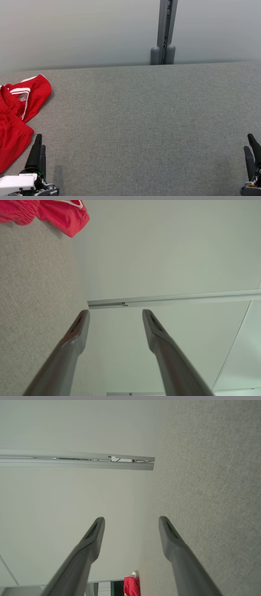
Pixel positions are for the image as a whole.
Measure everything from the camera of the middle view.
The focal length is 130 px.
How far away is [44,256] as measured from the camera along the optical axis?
0.205 meters

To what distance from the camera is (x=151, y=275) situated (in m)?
0.735

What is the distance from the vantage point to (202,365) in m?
1.085

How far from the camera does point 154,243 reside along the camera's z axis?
658 millimetres

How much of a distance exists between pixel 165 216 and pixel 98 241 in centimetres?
31.8

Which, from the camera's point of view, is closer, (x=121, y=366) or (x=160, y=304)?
(x=160, y=304)

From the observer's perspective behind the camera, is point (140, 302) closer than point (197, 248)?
No

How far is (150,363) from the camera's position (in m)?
1.078

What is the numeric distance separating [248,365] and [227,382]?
25.1 cm

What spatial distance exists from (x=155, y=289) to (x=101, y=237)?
39.3 centimetres

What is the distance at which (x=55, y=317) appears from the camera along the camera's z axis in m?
0.219

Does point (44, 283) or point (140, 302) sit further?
point (140, 302)

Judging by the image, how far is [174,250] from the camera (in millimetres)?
679

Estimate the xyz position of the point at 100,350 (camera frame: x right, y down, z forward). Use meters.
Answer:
(-0.231, 0.401, 0.986)

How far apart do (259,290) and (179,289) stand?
0.439m

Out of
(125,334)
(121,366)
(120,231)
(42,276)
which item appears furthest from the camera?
(121,366)

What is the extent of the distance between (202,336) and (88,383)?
849 millimetres

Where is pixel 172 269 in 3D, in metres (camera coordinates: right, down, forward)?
(0.219, -0.151, 0.724)

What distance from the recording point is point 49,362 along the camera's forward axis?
5.8 centimetres

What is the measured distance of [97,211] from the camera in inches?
22.74

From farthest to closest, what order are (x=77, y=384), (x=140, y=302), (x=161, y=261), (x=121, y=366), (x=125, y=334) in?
(x=121, y=366) → (x=125, y=334) → (x=140, y=302) → (x=161, y=261) → (x=77, y=384)

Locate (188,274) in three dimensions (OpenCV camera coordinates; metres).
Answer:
(0.305, -0.125, 0.741)

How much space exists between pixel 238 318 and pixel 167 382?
106.4 centimetres
